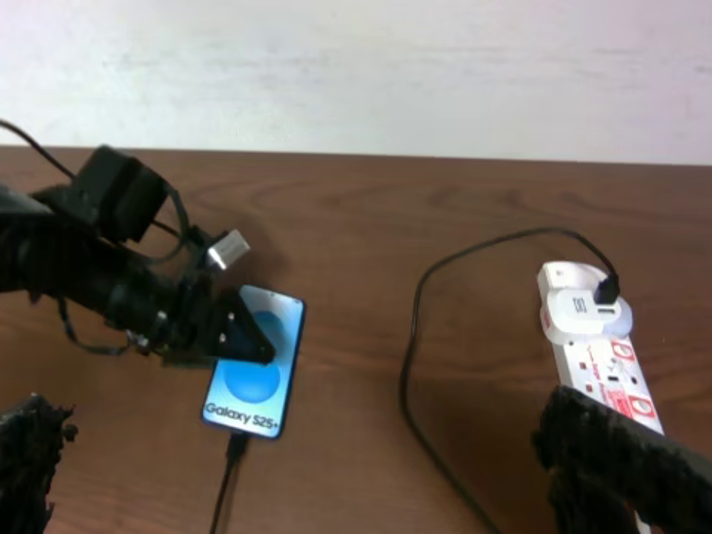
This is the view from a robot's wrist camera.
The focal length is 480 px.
measured fingertip distance to the phone: 0.379 meters
